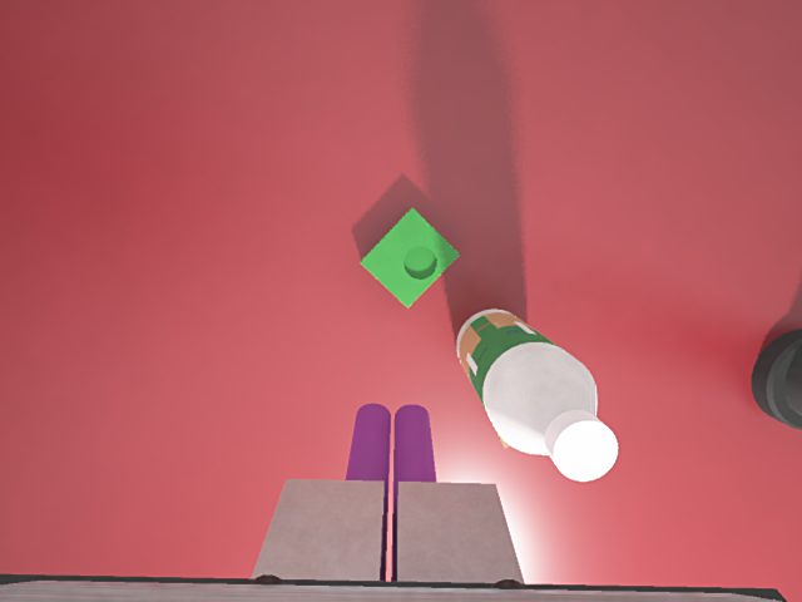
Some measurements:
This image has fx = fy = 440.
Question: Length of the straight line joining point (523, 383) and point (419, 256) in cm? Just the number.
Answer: 15.4

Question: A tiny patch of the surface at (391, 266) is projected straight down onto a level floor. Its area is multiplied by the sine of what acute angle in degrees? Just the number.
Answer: 90

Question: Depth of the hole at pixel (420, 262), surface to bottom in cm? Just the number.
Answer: 0.5

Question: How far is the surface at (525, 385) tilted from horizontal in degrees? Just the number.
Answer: 63

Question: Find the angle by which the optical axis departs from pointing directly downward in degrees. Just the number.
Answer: 10

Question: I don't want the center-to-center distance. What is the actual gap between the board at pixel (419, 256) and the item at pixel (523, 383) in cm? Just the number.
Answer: 4.8

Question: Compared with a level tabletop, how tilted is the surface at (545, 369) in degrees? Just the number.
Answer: 63

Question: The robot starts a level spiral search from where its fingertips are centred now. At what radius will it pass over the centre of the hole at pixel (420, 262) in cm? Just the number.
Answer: 3.6

